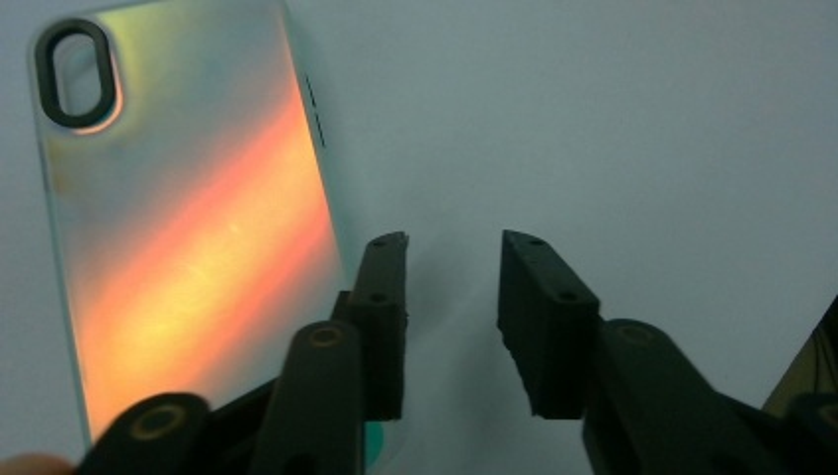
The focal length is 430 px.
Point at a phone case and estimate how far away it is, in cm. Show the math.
Position in the image: (198, 256)
Endpoints: (54, 232), (320, 182)
Size in pixels = √((320 - 54)² + (232 - 182)²) = 271 px
Physical size ≈ 7.4 cm
Depth = focal length · physical size / size in pixels = 430 · 7.4 / 271 = 11.7 cm
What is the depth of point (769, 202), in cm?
14.1
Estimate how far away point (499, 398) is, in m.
0.123
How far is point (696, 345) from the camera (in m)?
0.131
